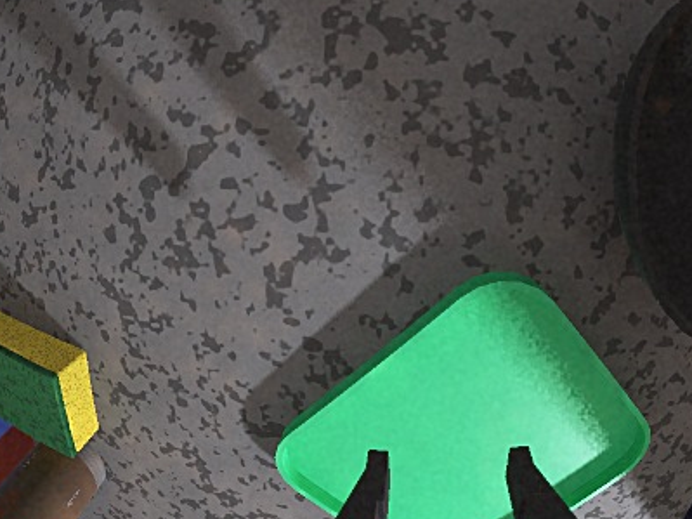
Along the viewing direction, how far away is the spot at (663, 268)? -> 14.9 centimeters
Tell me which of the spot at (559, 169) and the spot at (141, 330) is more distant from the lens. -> The spot at (141, 330)
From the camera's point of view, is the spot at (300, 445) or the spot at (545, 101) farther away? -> The spot at (300, 445)
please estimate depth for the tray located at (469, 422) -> 20.8 centimeters
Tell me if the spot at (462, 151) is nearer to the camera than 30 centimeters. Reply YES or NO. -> YES
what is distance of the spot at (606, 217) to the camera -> 17.1 centimeters
